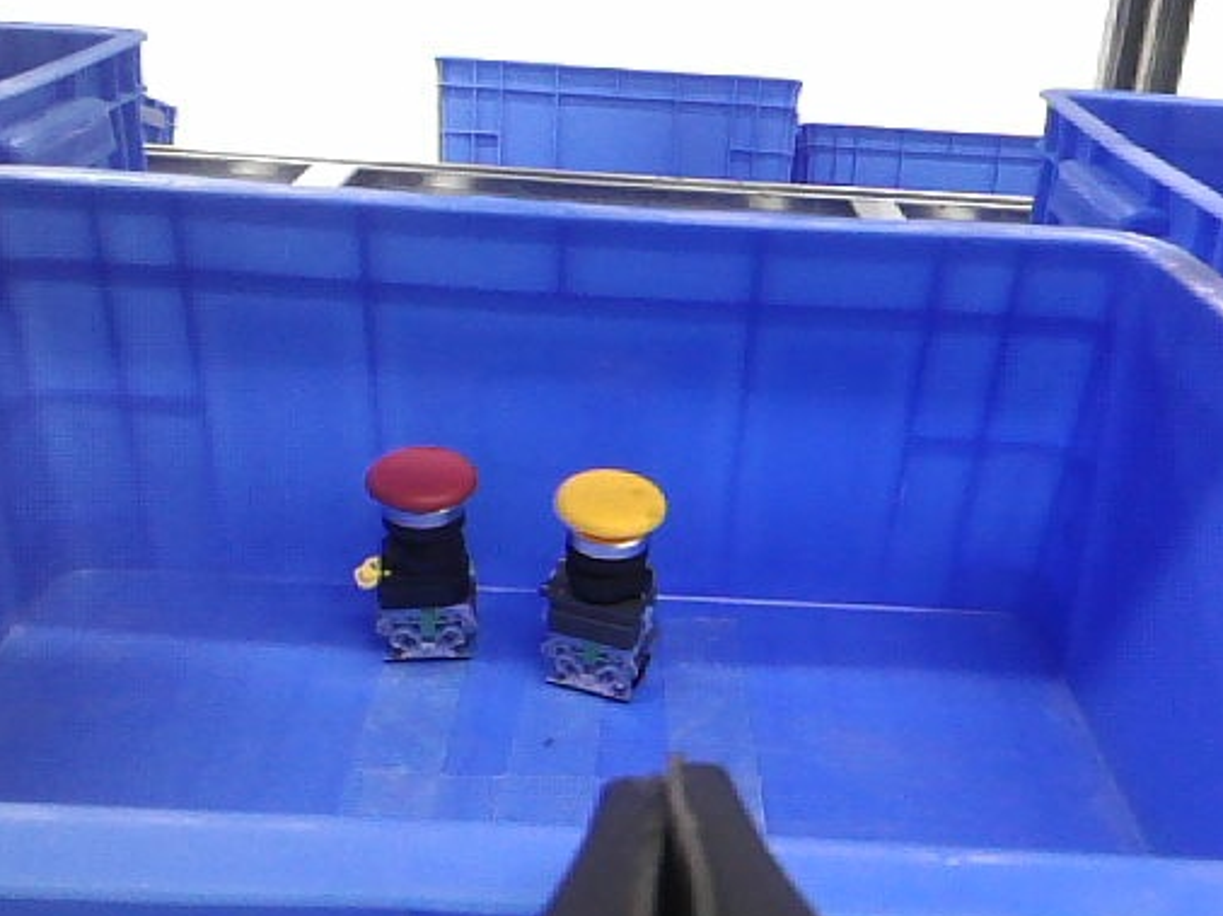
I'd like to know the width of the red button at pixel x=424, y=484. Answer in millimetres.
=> I'd put it at 38 millimetres.
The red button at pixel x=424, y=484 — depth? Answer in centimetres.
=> Close to 40.5 centimetres.
